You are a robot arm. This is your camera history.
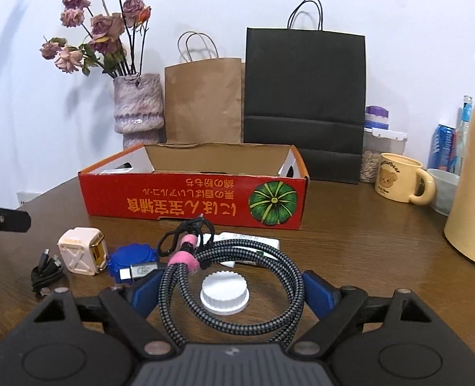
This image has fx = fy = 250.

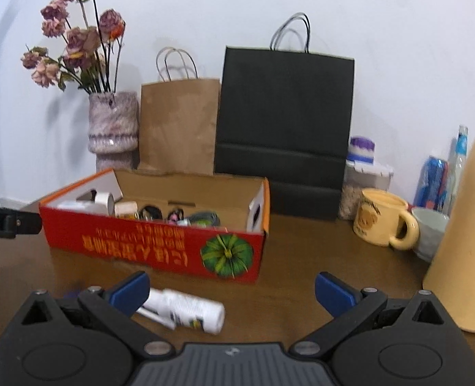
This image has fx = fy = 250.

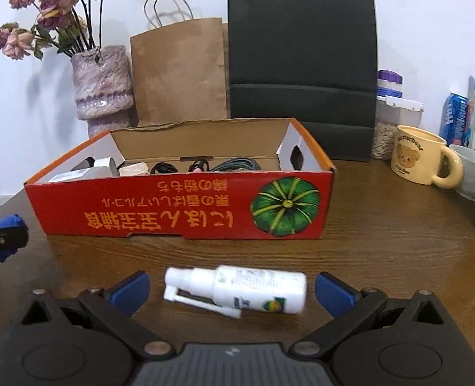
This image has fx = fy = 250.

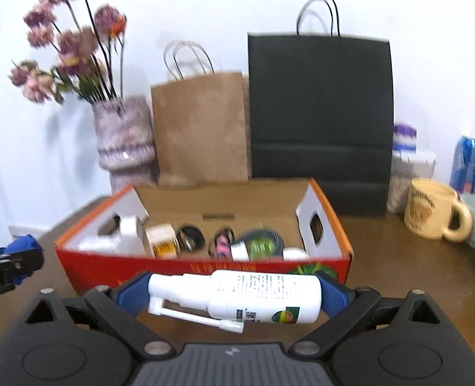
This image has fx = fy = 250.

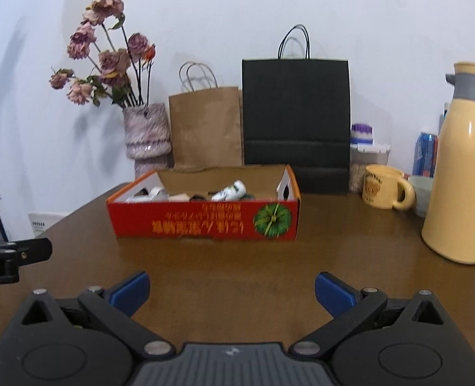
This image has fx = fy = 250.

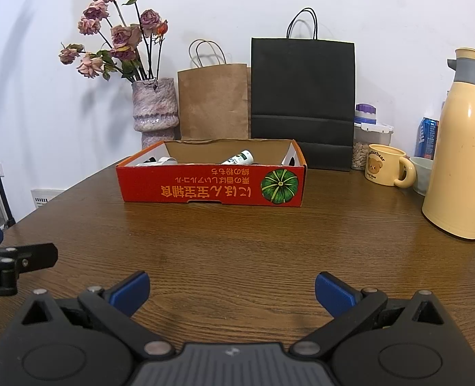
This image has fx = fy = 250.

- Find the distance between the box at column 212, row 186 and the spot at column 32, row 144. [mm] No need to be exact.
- Straight line: 1132 millimetres.
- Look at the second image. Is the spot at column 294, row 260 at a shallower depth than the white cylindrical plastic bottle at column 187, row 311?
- no
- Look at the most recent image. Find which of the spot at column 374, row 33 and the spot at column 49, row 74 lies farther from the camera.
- The spot at column 49, row 74 is farther.
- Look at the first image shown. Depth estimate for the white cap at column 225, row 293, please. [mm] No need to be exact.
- It's about 192 millimetres away.
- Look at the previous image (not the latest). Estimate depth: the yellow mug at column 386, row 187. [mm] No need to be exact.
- The depth is 480 millimetres.
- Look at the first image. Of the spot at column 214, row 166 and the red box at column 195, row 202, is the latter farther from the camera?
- no
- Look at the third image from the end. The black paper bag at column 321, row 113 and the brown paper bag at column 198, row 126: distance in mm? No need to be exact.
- About 236 millimetres.
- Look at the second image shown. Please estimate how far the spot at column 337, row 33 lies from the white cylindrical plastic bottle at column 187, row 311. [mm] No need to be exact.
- About 619 millimetres, straight-line.
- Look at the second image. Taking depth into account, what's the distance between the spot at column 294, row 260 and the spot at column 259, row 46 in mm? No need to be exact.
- They're about 473 millimetres apart.
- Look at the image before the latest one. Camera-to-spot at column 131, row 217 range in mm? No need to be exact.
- Roughly 411 millimetres from the viewpoint.
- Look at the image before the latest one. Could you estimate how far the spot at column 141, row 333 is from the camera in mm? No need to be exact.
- The depth is 58 millimetres.
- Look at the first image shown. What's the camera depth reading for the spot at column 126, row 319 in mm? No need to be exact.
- 64 millimetres or so.
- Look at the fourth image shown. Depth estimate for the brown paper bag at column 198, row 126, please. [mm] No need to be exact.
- Somewhere near 489 millimetres.
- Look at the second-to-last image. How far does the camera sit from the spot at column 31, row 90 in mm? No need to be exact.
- Roughly 793 millimetres from the viewpoint.
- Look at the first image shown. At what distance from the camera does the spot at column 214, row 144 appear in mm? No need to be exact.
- Close to 520 millimetres.
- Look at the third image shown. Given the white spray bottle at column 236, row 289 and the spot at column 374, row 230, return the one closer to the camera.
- The white spray bottle at column 236, row 289 is nearer the lens.
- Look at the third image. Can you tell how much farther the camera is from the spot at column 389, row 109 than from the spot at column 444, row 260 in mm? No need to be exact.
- It's 191 millimetres deeper.
